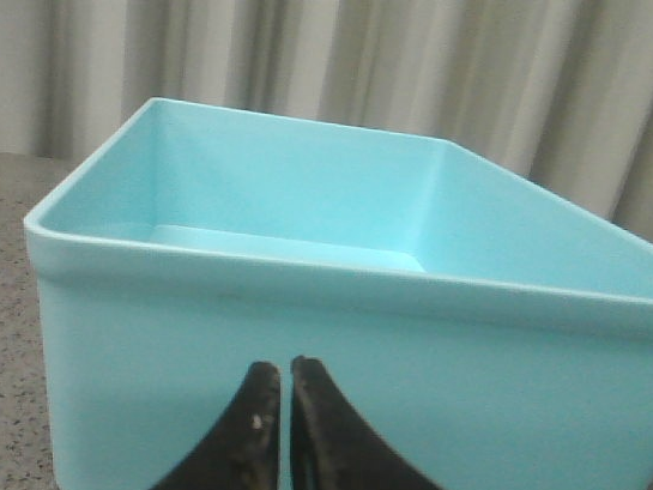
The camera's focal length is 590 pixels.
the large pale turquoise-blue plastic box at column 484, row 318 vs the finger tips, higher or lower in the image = higher
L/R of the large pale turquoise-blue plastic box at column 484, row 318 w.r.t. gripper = right
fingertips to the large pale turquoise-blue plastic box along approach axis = 6.3 cm
